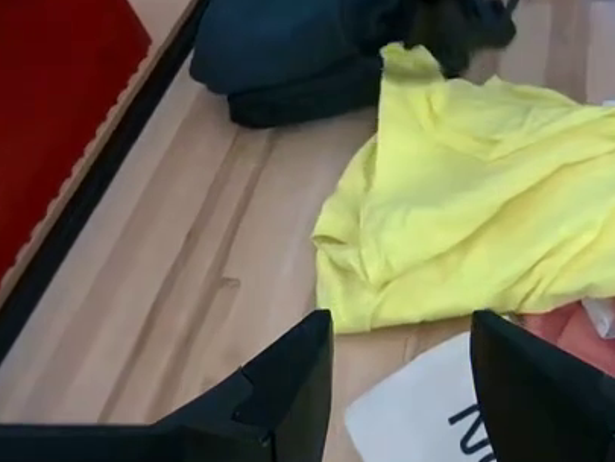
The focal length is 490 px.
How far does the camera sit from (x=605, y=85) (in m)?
0.520

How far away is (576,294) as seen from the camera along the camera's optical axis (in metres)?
0.360

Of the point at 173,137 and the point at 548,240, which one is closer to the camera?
the point at 548,240

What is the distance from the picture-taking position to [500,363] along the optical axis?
84 millimetres

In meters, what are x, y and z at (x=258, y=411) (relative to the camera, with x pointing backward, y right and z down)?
(-0.067, -0.007, 0.025)

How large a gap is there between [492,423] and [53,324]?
53.5cm

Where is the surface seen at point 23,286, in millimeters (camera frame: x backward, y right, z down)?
(-564, -314, 62)

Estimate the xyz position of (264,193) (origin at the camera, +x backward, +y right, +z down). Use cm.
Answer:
(-55.5, -4.6, -4.1)

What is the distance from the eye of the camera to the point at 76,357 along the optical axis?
0.498m

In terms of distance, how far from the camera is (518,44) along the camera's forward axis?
58.2cm

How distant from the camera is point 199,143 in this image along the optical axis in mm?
625

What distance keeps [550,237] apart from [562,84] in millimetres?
253

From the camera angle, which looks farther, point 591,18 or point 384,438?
point 591,18

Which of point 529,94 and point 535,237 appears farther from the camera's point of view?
point 529,94

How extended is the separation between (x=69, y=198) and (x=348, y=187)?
353 millimetres

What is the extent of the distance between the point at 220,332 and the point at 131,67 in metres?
0.445

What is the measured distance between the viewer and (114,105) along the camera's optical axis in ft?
2.301

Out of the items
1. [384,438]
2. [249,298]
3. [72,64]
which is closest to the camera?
[384,438]

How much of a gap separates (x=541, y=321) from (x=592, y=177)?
0.124 m

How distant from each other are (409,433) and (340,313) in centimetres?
11.4

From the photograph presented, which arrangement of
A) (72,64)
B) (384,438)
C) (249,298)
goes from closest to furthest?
(384,438) → (249,298) → (72,64)

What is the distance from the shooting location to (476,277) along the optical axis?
394 millimetres

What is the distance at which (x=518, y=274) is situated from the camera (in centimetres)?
38.2
